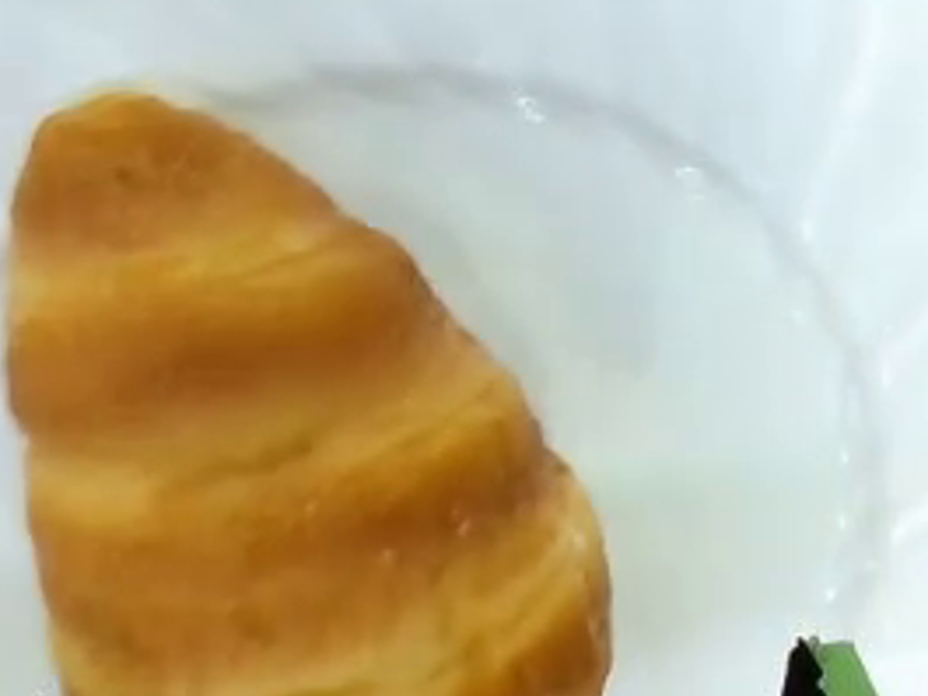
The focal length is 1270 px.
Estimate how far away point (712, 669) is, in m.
0.186
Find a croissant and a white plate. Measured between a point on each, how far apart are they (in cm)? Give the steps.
Croissant: pixel (323, 564), depth ≈ 13.3 cm
White plate: pixel (726, 173), depth ≈ 15.8 cm
Gap across the image ≈ 7.0 cm
Depth gap = 15.8 - 13.3 = 2.5 cm
Total distance = sqrt(gap across the image^2 + depth gap^2) = sqrt(7.0^2 + 2.5^2) = 7.4 cm
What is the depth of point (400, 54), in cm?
15.0
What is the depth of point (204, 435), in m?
0.132
